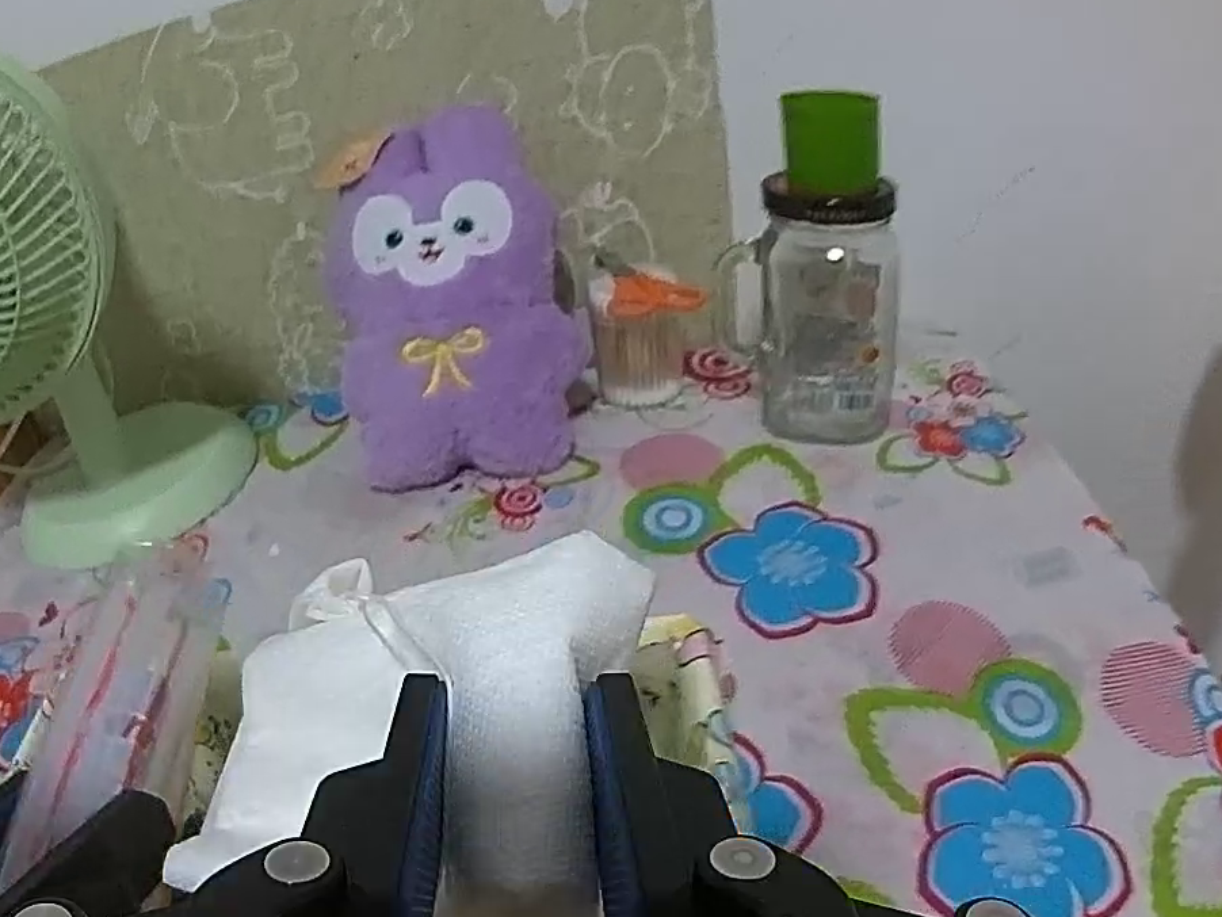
the white cloth seen at (516, 635) is the destination; in depth from the camera, the purple plush bunny goes closer
In this shot, the vertical image direction of the white cloth seen at (516, 635) with respect to the purple plush bunny is down.
